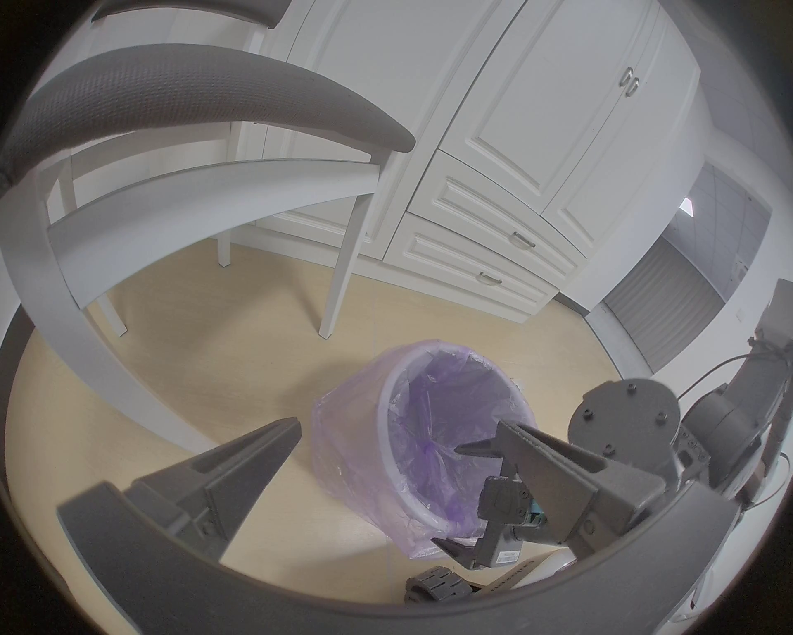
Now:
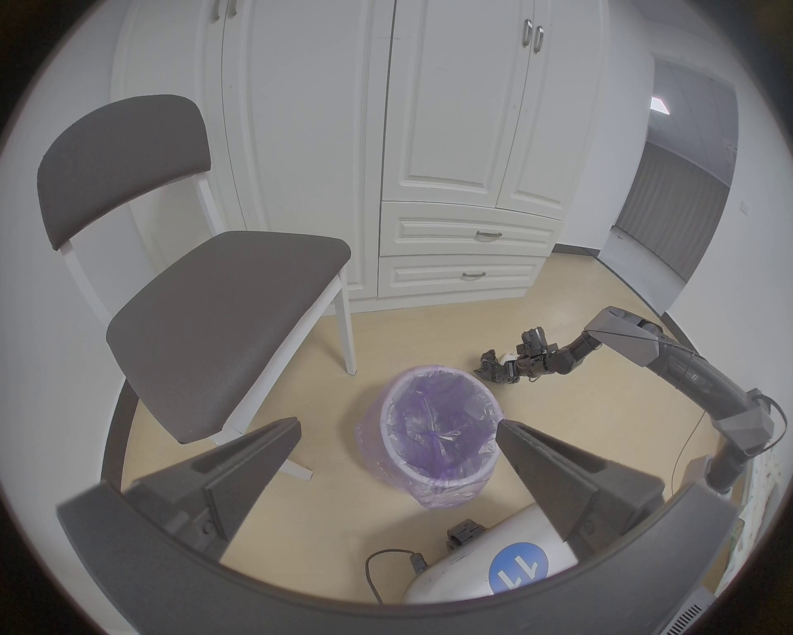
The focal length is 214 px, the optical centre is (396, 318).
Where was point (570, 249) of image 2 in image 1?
[565, 300]
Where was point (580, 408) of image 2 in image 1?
hidden
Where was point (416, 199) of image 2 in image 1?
[473, 166]
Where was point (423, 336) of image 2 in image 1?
[419, 323]
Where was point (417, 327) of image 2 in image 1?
[415, 312]
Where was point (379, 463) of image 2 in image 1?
[350, 475]
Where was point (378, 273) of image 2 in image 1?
[395, 232]
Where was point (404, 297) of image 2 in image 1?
[409, 274]
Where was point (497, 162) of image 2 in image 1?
[559, 171]
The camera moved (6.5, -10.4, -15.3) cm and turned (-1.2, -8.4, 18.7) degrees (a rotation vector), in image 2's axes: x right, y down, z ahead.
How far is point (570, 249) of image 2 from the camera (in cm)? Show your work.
Match in image 1: (565, 300)
Lens distortion: too large to triangulate
Estimated depth ~ 162.1 cm
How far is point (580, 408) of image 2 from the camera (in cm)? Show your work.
Match in image 1: hidden, so can't triangulate
Estimated depth ~ 60.5 cm
